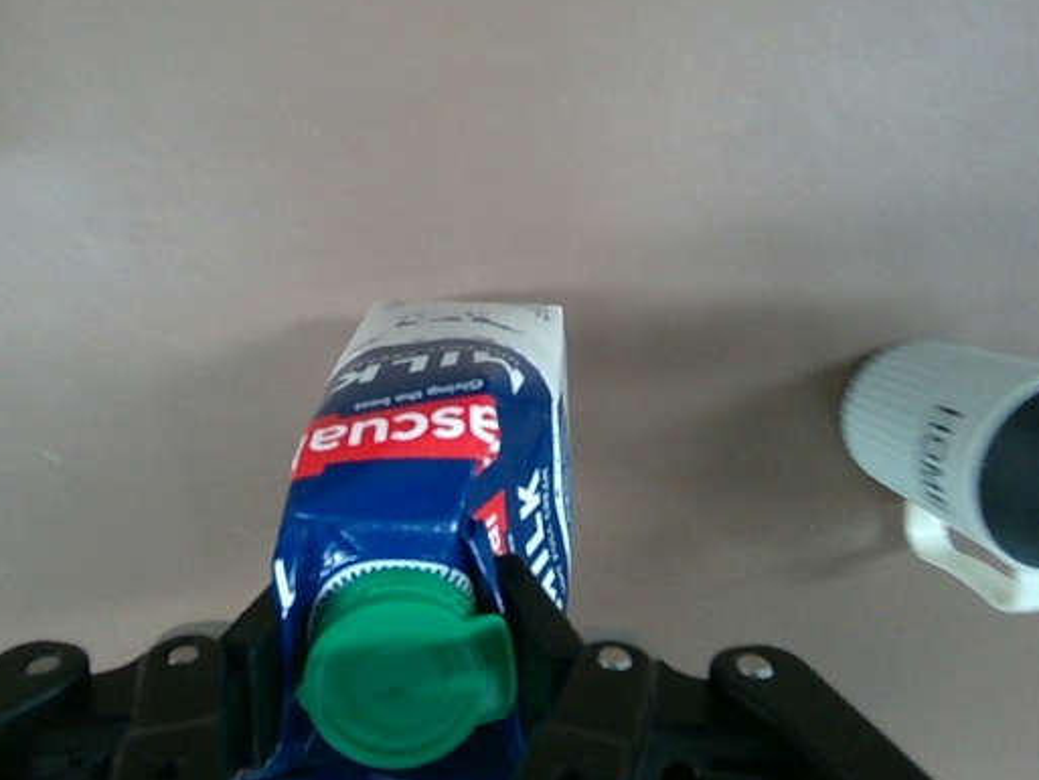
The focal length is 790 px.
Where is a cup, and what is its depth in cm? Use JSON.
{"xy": [987, 436], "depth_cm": 30.0}
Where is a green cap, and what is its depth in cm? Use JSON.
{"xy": [406, 669], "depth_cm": 12.1}
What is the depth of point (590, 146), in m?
0.372
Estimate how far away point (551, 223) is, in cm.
37.6
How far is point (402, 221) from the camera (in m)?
0.372
